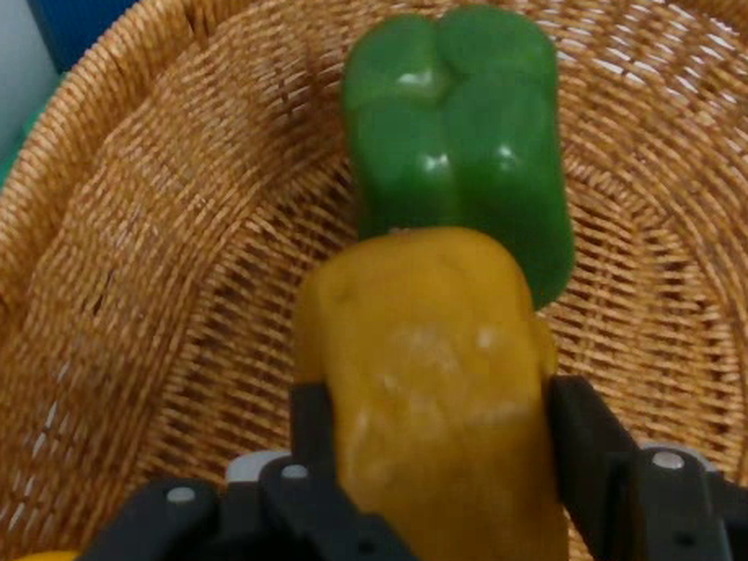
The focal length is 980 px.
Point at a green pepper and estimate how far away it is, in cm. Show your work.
Location: (448, 97)
Endpoints: (354, 170), (560, 151)
Size in pixels = √((560 − 354)² + (170 − 151)²) = 207 px
Real size ≈ 5.3 cm
Distance from the camera = focal length × real size ÷ size in pixels = 980 × 5.3 ÷ 207 = 25.1 cm
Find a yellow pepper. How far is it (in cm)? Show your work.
Location: (422, 336)
Endpoints: (334, 415), (544, 401)
Size in pixels = √((544 − 334)² + (415 − 401)²) = 210 px
Real size ≈ 3.9 cm
Distance from the camera = focal length × real size ÷ size in pixels = 980 × 3.9 ÷ 210 = 18.2 cm
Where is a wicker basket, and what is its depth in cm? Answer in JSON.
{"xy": [108, 354], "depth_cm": 29.9}
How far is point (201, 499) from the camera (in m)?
0.14
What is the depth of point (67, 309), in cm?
28.4
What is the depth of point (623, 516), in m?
0.15
